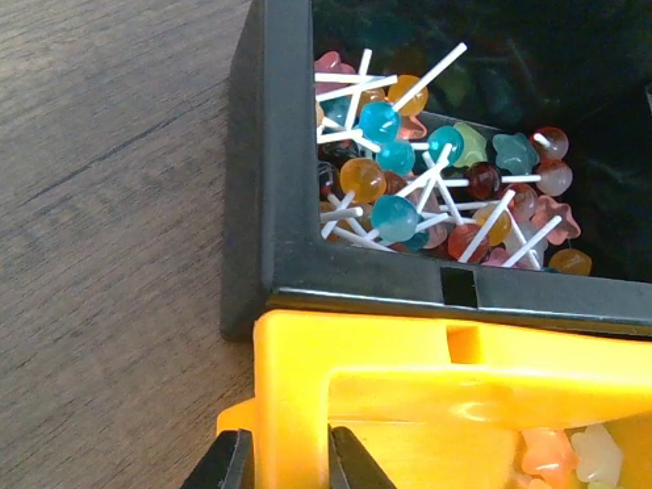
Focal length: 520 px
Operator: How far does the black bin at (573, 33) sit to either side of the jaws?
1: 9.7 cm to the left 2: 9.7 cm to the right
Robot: 2: 9.7 cm to the right
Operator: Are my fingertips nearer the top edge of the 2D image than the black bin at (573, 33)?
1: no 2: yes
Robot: 1: no
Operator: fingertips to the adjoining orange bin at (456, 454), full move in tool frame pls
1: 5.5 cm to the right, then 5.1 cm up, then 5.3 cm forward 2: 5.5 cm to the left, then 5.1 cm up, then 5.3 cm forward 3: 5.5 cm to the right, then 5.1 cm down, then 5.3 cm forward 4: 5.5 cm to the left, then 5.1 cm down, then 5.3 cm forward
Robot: 3: 5.5 cm to the right, then 5.1 cm down, then 5.3 cm forward
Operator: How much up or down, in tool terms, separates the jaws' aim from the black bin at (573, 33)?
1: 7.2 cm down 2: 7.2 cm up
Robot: 2: 7.2 cm up
